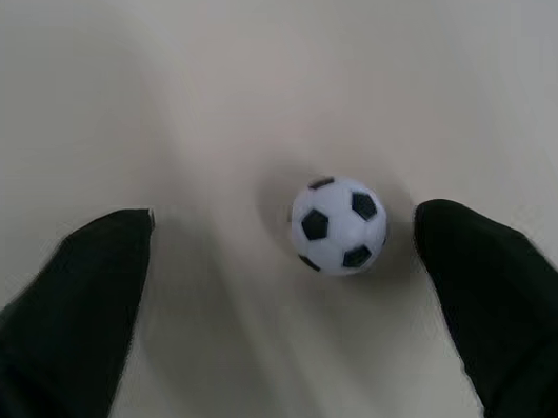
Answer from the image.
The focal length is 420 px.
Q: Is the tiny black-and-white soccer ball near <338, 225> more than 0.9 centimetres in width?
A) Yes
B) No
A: A) Yes
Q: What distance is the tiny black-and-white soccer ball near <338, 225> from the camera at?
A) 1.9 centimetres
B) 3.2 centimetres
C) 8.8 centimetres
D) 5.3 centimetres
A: C) 8.8 centimetres
